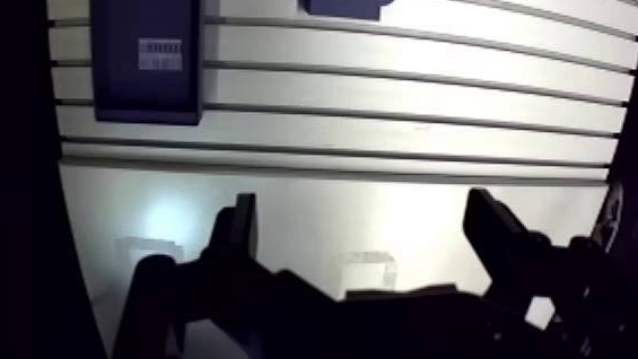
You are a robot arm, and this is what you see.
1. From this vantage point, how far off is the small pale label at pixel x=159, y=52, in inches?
18.2 in
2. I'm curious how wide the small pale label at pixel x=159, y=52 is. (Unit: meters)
0.036 m
